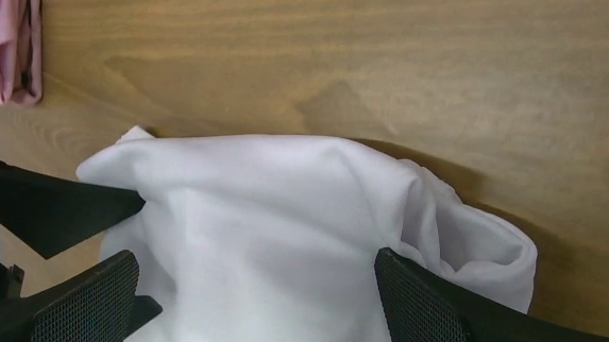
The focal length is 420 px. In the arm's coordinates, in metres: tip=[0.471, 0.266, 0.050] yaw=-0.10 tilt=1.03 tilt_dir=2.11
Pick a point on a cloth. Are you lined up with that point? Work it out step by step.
Cloth: pixel (258, 233)
Going straight down, the gripper lands at: (301, 246)
Error right in the image ≈ -0.022 m
Error up in the image ≈ 0.004 m
Image right, in the arm's axes = (cos(yaw), sin(yaw)) = (cos(-0.10), sin(-0.10)) = (0.995, -0.100)
Image up, in the arm's axes = (-sin(yaw), cos(yaw)) = (0.100, 0.995)
Move = error right × image right + error up × image up = -0.022 × (0.995, -0.100) + 0.004 × (0.100, 0.995) = (-0.021, 0.006) m
New position = tip + move = (0.471, 0.266) + (-0.021, 0.006) = (0.450, 0.272) m
Length of the move = √((-0.021)² + 0.006²) = 0.022 m
Lined up (within 0.02 m)? 0.022 ≥ 0.02, so no
